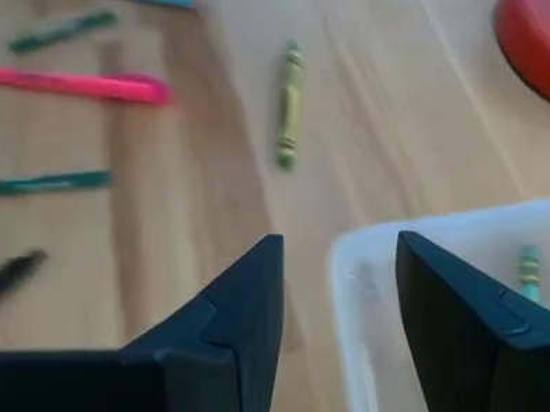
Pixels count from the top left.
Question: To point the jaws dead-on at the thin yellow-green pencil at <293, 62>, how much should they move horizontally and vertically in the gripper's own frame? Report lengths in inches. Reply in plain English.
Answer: The in-plane displacement from the gripper axis to the thin yellow-green pencil at <293, 62> amounts to 0.4 inches left and 0.8 inches up.

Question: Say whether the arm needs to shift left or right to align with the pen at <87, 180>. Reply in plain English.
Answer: To bring the tool in line with the pen at <87, 180>, nudge it left.

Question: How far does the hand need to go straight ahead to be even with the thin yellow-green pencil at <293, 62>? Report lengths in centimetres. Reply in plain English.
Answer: To be level with the thin yellow-green pencil at <293, 62>, the gripper must still advance 20.5 centimetres.

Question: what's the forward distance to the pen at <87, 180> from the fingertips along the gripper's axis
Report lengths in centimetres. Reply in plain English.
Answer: In the pointing direction, the distance still to close between the jaws and the pen at <87, 180> is 15.2 centimetres.

